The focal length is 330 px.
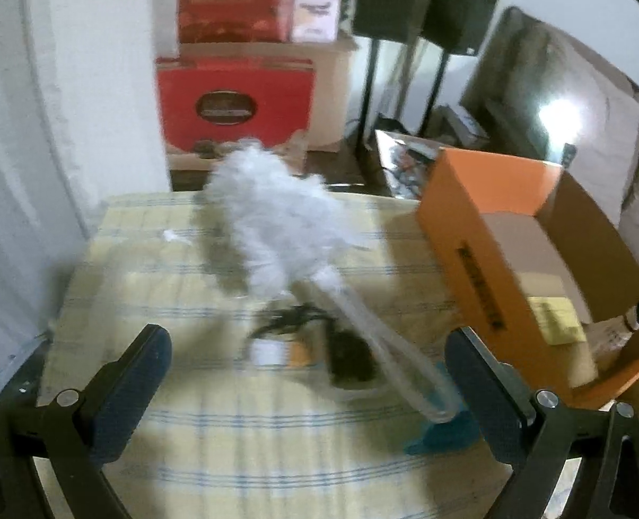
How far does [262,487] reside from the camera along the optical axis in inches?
7.27

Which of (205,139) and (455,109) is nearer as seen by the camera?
(205,139)

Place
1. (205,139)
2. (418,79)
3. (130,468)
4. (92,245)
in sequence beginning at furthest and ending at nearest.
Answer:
(418,79) → (205,139) → (92,245) → (130,468)

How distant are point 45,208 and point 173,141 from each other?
0.337m

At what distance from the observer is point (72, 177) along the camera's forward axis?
0.282 meters

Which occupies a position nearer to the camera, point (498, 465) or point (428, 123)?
point (498, 465)

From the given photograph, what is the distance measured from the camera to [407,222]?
0.373 metres

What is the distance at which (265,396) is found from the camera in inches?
9.04

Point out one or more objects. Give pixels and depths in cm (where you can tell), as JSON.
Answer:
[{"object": "open orange cardboard box", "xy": [480, 191], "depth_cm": 37.3}, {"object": "white fluffy duster", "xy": [273, 222], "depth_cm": 23.6}, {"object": "cable", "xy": [347, 360]}, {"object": "checked tablecloth", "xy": [257, 450], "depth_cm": 20.2}]

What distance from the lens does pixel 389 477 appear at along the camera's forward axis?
199 mm

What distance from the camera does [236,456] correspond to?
0.197 metres

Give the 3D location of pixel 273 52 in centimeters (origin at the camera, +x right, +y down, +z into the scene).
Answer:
(-8.6, -39.5, 53.2)

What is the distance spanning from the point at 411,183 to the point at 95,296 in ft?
1.958

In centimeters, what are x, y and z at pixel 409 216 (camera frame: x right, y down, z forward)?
(10.8, -5.1, 38.0)

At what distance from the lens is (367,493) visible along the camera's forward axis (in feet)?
0.622

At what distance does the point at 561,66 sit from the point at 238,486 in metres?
1.128

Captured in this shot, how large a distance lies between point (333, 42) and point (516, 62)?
643mm

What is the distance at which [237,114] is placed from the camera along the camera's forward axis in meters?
0.551
